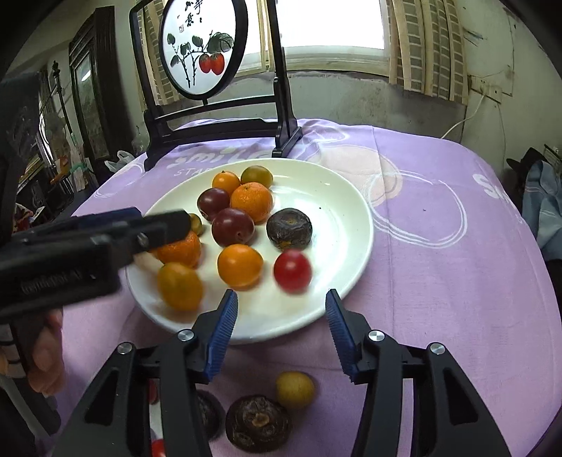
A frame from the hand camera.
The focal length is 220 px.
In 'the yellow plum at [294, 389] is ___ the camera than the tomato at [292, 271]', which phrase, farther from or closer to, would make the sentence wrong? farther from
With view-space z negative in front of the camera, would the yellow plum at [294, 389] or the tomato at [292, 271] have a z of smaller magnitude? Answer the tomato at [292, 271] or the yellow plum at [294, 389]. the yellow plum
